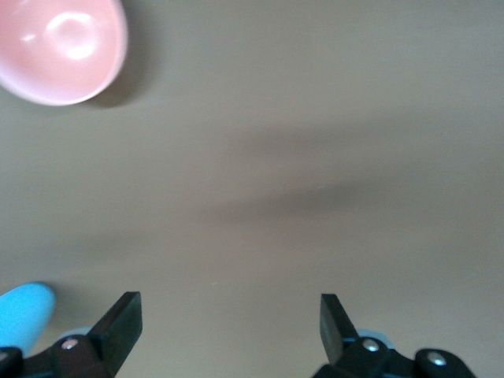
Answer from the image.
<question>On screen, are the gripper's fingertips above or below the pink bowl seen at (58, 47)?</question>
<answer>below</answer>
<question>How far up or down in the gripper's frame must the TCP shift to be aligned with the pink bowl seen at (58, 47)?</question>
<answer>19.3 centimetres up</answer>
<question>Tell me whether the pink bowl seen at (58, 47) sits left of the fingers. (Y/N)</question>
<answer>Y</answer>
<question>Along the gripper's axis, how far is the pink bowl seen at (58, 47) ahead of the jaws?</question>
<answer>18.5 centimetres</answer>
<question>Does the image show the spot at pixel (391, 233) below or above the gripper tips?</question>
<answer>above</answer>
